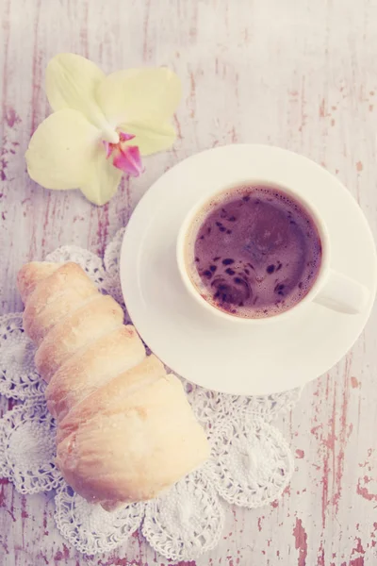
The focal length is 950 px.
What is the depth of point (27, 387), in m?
0.521
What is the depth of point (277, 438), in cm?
52.0
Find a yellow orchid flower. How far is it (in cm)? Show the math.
Position in the image: (101, 124)
Edges: (31, 177), (172, 74)
Size in pixels = √((172 - 31)² + (177 - 74)²) = 175 px
Physical size ≈ 9.6 cm
Depth = focal length · physical size / size in pixels = 950 · 9.6 / 175 = 52.1 cm
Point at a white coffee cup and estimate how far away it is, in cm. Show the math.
Position in the image: (321, 287)
Edges: (178, 234), (368, 294)
Size in pixels = √((368 - 178)² + (294 - 234)²) = 199 px
Physical size ≈ 9.5 cm
Depth = focal length · physical size / size in pixels = 950 · 9.5 / 199 = 45.4 cm
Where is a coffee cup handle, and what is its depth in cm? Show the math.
Position in the image: (342, 293)
Edges: (320, 289), (367, 300)
Size in pixels = √((367 - 320)² + (300 - 289)²) = 48 px
Physical size ≈ 2.3 cm
Depth = focal length · physical size / size in pixels = 950 · 2.3 / 48 = 45.5 cm
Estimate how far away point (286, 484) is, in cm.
51.9
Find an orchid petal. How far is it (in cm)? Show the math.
Position in the image: (76, 88)
Edges: (55, 57), (114, 141)
Size in pixels = √((114 - 55)² + (141 - 57)²) = 103 px
Physical size ≈ 5.6 cm
Depth = focal length · physical size / size in pixels = 950 · 5.6 / 103 = 51.7 cm
